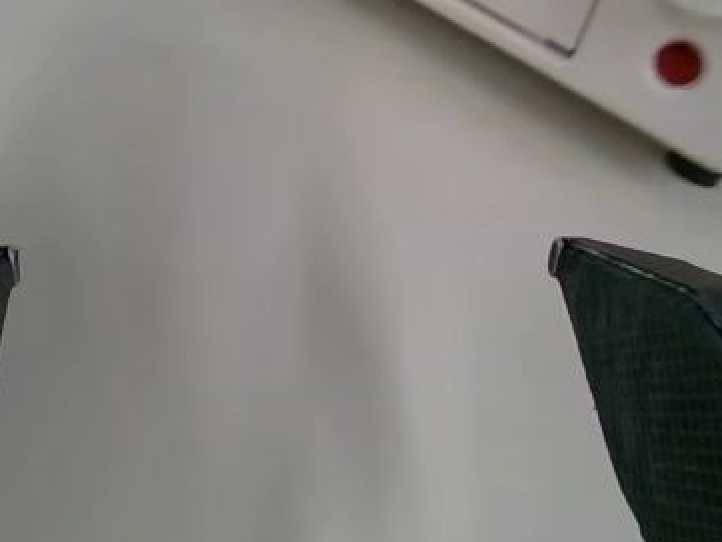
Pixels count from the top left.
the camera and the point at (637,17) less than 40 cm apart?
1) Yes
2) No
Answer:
1) Yes
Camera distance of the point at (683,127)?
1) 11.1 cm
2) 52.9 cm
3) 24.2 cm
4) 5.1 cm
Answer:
3) 24.2 cm
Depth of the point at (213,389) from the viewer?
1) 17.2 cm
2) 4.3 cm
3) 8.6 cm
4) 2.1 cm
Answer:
1) 17.2 cm
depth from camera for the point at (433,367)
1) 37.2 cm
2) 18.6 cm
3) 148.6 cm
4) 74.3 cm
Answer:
2) 18.6 cm
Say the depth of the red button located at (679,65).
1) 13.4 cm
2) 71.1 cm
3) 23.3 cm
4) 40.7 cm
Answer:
3) 23.3 cm
